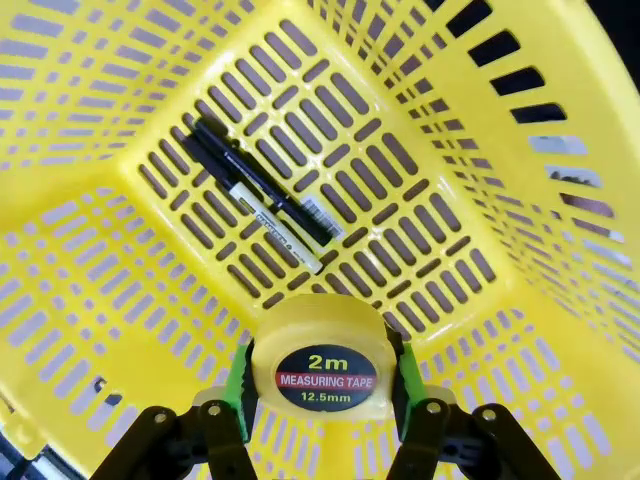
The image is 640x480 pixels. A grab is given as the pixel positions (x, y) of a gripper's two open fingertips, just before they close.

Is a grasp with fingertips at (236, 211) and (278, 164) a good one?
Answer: Yes

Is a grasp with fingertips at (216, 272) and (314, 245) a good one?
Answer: No

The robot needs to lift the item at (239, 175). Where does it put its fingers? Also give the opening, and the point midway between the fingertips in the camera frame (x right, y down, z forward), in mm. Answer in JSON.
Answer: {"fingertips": [[241, 217], [284, 169]], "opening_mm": 48, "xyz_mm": [-41, -38, 253]}

